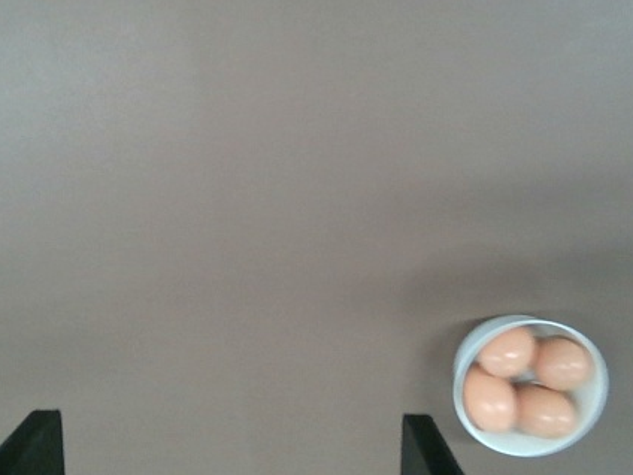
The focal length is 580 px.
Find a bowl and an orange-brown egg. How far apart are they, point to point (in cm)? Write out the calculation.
Bowl: pixel (588, 396), depth ≈ 46.1 cm
Orange-brown egg: pixel (545, 411), depth ≈ 45.0 cm
Gap in the image plane ≈ 4.1 cm
Depth gap = 46.1 - 45.0 = 1.1 cm
Distance = √(gap in the image plane² + depth gap²) = √(4.1² + 1.1²) = 4.2 cm
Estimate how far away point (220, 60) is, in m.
0.468
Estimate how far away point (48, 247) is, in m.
0.500
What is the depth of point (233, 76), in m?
0.470
